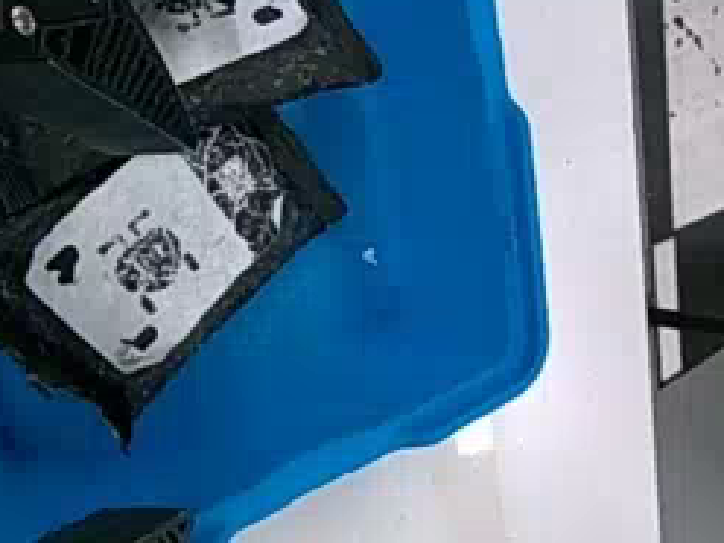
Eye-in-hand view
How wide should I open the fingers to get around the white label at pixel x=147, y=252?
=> ~52 millimeters.
